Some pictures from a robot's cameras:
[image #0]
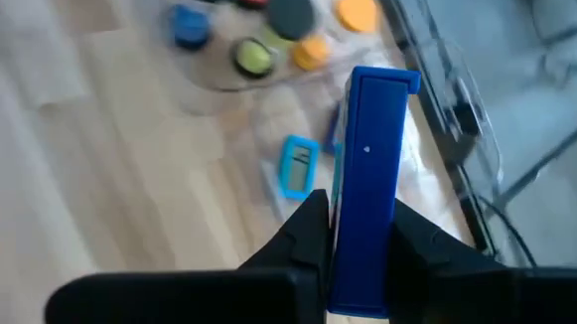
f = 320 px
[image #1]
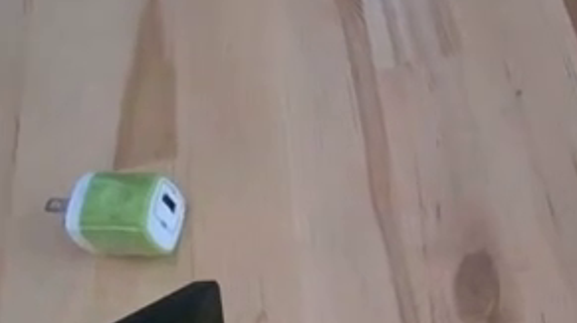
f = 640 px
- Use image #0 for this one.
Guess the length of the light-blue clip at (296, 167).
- 6.4 cm
